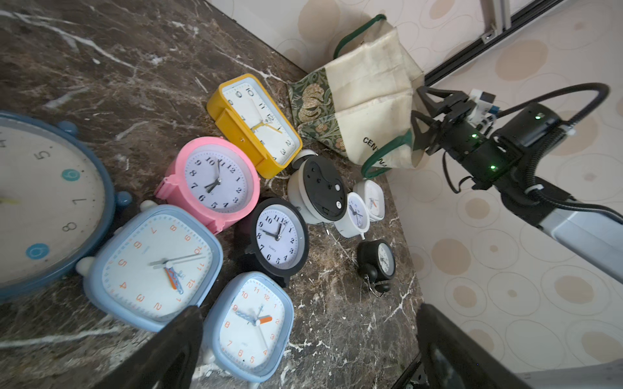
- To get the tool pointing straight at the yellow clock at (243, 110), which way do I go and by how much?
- Left: 0.102 metres and up: 0.044 metres
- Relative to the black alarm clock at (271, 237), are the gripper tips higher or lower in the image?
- Lower
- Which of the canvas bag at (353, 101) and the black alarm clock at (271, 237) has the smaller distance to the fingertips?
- The black alarm clock
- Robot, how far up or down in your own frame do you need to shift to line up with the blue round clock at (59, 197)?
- Up: 0.010 metres
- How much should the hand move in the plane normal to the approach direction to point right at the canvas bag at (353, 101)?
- Right: 0.092 metres and up: 0.044 metres
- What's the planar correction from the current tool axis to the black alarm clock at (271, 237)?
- Left: 0.052 metres and down: 0.099 metres
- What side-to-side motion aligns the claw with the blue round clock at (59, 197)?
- Left: 0.193 metres
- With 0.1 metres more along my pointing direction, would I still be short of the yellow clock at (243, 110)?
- Yep
